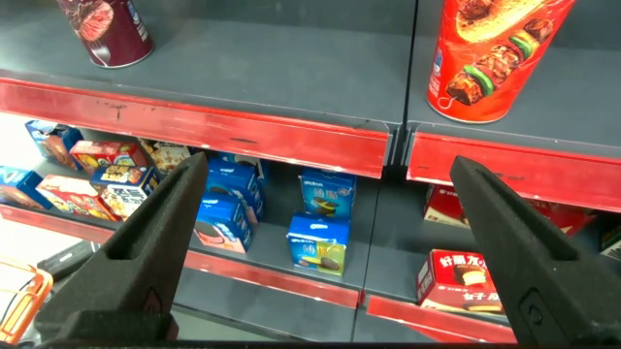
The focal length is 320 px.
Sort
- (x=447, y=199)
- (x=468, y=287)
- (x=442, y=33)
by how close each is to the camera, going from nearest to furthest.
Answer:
(x=442, y=33)
(x=468, y=287)
(x=447, y=199)

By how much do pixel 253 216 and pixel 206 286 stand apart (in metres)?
0.470

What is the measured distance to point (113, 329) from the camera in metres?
0.061

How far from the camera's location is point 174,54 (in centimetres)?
34.5

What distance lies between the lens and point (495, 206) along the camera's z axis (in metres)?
0.095

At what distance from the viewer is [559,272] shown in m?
0.073

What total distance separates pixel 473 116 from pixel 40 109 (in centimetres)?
43.2

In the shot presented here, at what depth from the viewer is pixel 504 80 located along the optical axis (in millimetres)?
222

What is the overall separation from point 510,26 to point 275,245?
54.0 cm

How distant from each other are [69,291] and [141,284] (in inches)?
0.54

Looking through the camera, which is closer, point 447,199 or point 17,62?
point 17,62

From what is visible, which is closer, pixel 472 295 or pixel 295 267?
pixel 472 295

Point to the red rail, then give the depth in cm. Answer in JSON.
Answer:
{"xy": [243, 122], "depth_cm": 28.4}

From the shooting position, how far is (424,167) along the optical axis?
0.263 m

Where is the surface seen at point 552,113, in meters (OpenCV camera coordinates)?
(0.194, -0.048, 0.252)

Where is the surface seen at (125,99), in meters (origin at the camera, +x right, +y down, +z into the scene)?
(-0.178, -0.072, 0.304)

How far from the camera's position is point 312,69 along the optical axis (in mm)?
312

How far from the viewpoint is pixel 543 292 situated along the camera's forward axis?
7.5cm
